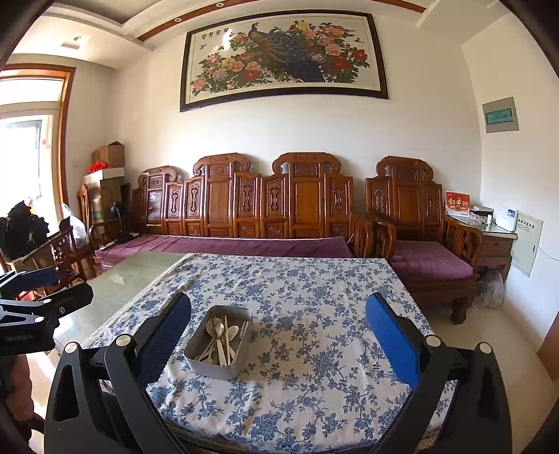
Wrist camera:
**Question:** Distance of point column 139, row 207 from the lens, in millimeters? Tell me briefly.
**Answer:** In camera coordinates, point column 139, row 207 has a depth of 1870 mm.

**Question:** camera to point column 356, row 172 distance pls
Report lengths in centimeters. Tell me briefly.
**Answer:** Point column 356, row 172 is at a depth of 157.9 cm.

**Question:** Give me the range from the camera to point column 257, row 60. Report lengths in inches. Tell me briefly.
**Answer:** The depth of point column 257, row 60 is 56.6 in.

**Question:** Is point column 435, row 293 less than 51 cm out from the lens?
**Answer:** Nope.

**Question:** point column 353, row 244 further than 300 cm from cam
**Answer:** Nope.

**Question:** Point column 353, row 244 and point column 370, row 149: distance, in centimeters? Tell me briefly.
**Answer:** The real-world distance between point column 353, row 244 and point column 370, row 149 is approximately 77.6 cm.

